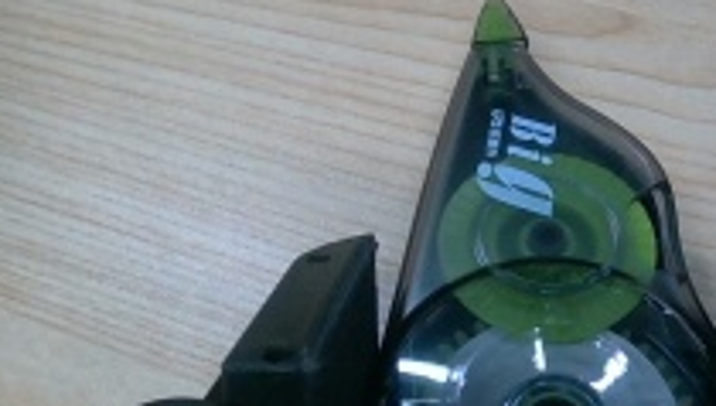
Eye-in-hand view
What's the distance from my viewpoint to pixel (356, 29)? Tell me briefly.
Pixel (356, 29) lies at roughly 15.0 centimetres from the camera.
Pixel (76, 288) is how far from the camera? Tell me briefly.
From the viewpoint of this photo, pixel (76, 288) is 12.4 centimetres away.
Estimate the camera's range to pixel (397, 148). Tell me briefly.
Seen from the camera, pixel (397, 148) lies at a depth of 13.1 centimetres.
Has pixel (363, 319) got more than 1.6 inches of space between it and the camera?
Yes
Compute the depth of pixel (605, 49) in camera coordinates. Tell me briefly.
From the lens, pixel (605, 49) is about 13.8 centimetres away.
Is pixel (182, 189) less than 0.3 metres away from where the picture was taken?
Yes
